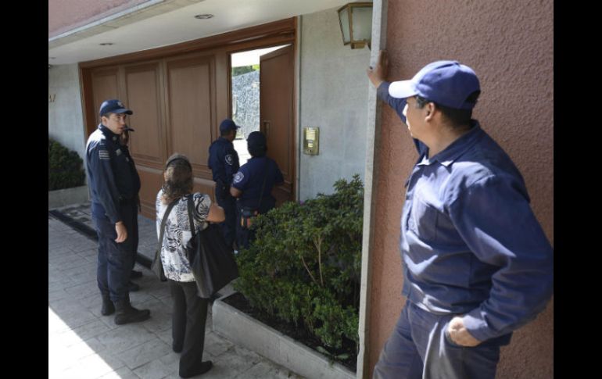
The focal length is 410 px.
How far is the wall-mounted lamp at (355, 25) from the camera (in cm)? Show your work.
Edge pixels: (354, 2), (354, 49)
Physical span: about 39.5 cm
Span in pixels = 49 - 2 = 47 px
Depth = focal length * physical span / span in pixels = 410 * 39.5 / 47 = 344.6 cm
